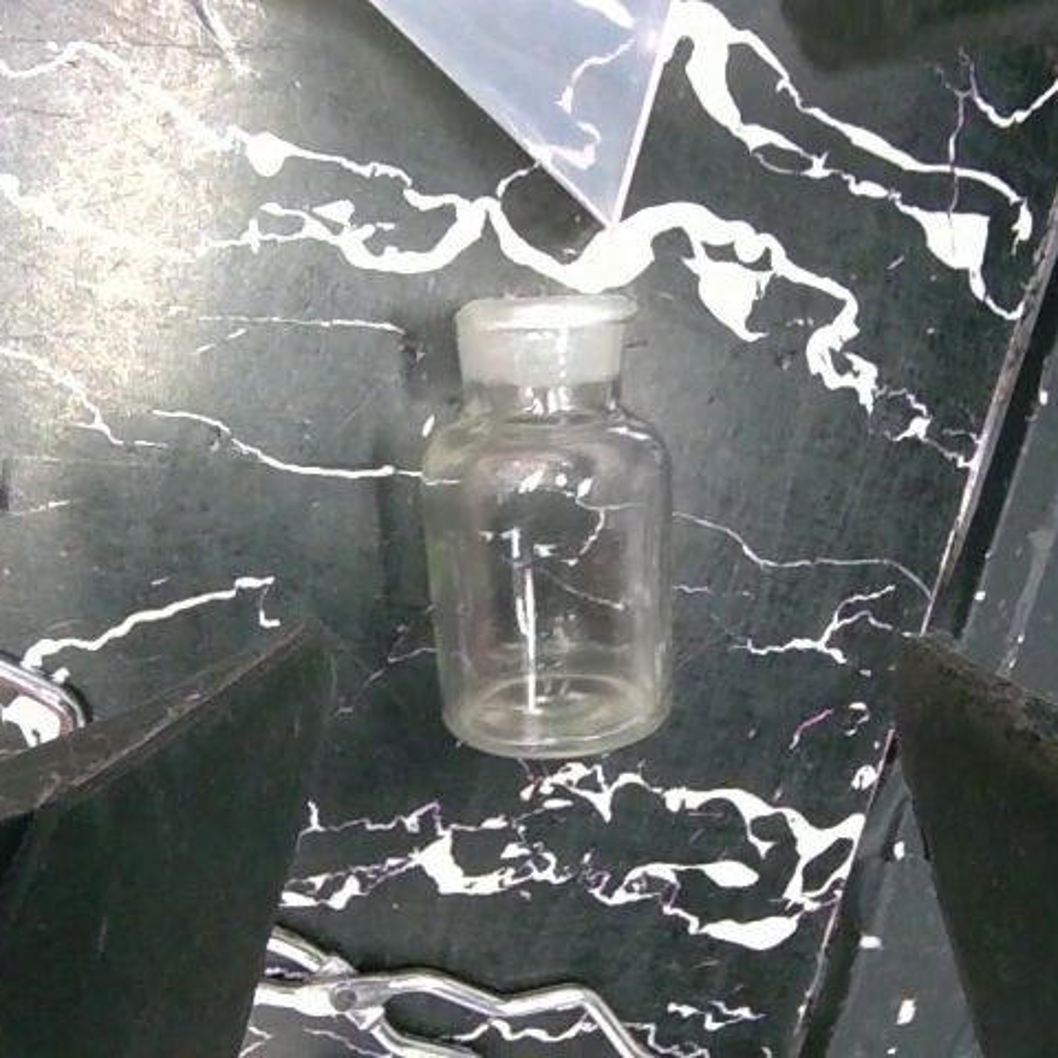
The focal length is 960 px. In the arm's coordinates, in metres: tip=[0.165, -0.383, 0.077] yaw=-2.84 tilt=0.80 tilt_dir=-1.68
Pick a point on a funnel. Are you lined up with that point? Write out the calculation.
Funnel: pixel (556, 60)
Going straight down, the gripper lands at: (559, 623)
Gap right in the picture: about 0.011 m
Gap up in the picture: about 0.106 m
Picture right, in the arm's axes = (cos(yaw), sin(yaw)) = (cos(-2.84), sin(-2.84)) = (-0.955, -0.297)
Picture up, in the arm's axes = (-sin(yaw), cos(yaw)) = (0.297, -0.955)
Move = gap right * picture right + gap up * picture up = 0.011 * (-0.955, -0.297) + 0.106 * (0.297, -0.955) = (0.021, -0.104) m
Goal = tip + move = (0.165, -0.383) + (0.021, -0.104) = (0.186, -0.487) m
Distance to move = sqrt(0.021^2 + (-0.104)^2) = 0.106 m
Lined up (within 0.02 m)? 0.106 >= 0.02, so no
